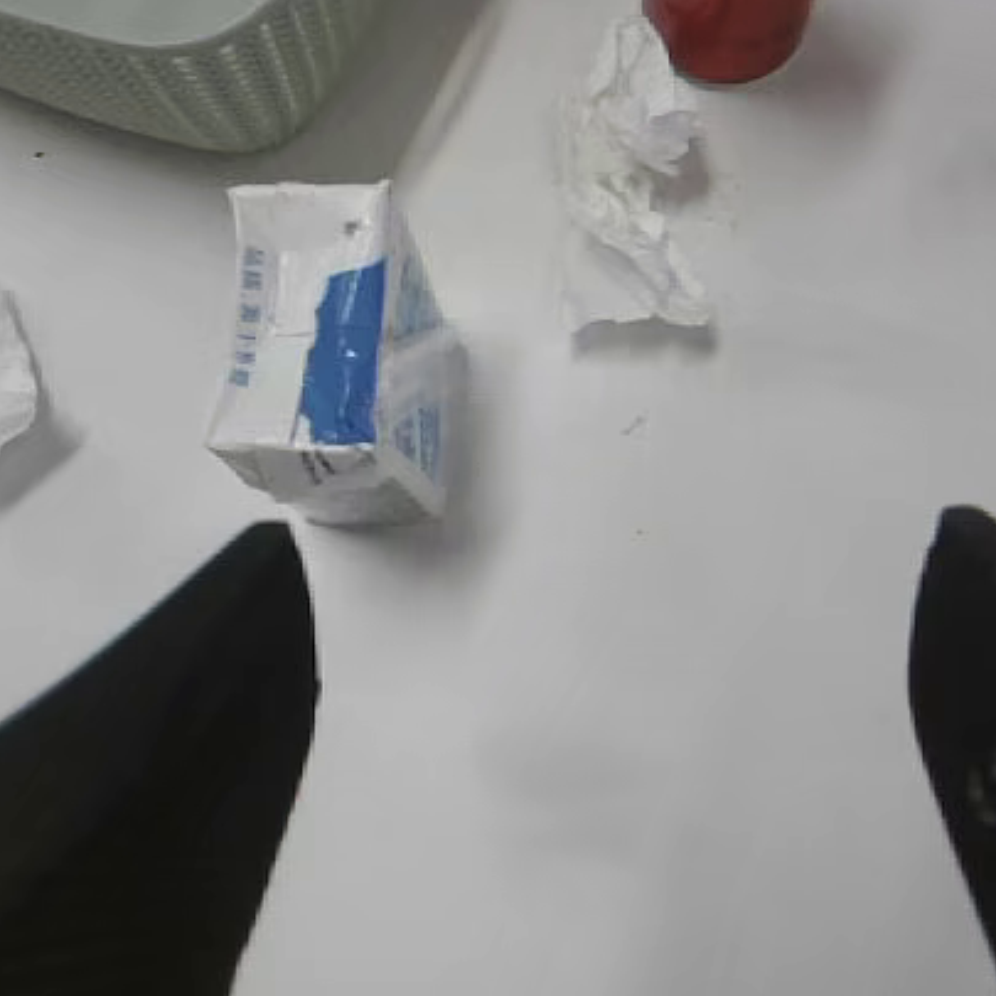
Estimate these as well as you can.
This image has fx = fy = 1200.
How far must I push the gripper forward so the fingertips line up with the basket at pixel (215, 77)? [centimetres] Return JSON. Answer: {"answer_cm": 22.4}
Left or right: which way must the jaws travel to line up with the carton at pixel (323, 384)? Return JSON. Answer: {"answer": "left"}
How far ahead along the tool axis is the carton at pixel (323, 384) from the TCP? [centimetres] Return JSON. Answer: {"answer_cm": 14.2}
